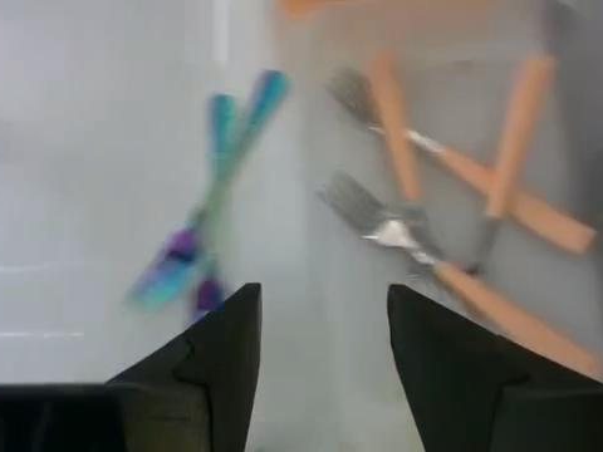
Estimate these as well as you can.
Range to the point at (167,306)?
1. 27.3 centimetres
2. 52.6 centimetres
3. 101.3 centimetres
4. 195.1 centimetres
1. 27.3 centimetres

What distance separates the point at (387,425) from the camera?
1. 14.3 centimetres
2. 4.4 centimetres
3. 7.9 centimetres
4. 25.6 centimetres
4. 25.6 centimetres

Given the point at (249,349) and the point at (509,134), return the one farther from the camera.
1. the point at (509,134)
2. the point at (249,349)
1. the point at (509,134)

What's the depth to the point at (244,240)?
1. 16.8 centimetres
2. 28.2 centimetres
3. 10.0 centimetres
2. 28.2 centimetres

